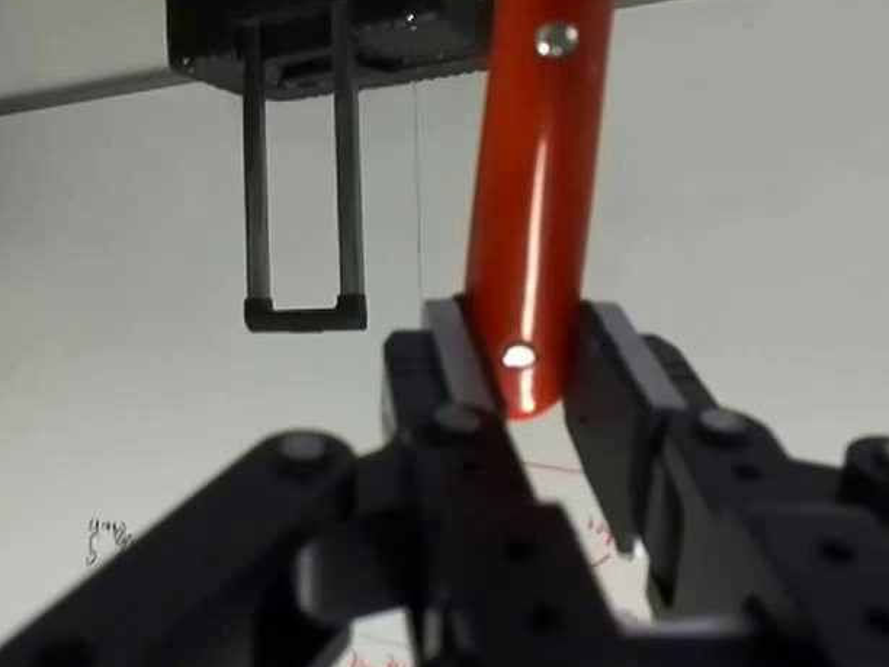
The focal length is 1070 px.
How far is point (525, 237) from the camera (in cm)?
15.3
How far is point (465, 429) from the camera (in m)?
0.12
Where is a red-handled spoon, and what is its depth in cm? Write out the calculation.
Pixel: (554, 95)
Opposite edges: (490, 66), (607, 78)
Size in the image = sqrt((607 - 490)^2 + (78 - 66)^2) = 118 px
Physical size: about 1.6 cm
Distance = focal length * physical size / size in the image = 1070 * 1.6 / 118 = 14.5 cm
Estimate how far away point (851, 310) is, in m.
1.20
